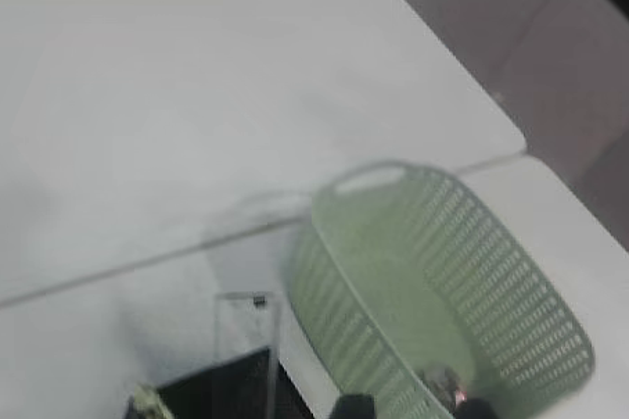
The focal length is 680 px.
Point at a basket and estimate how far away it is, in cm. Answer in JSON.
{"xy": [408, 278], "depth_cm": 57.1}
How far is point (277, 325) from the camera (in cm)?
32.5
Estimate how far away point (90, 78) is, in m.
0.56
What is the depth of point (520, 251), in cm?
51.3
